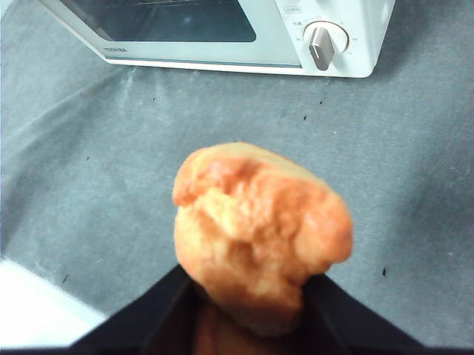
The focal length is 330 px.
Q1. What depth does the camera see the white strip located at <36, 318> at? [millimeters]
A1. 388

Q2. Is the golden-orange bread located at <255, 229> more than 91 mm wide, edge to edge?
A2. no

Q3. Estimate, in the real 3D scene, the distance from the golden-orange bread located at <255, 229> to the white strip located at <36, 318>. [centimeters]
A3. 42.0

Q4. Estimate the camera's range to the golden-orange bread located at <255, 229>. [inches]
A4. 3.2

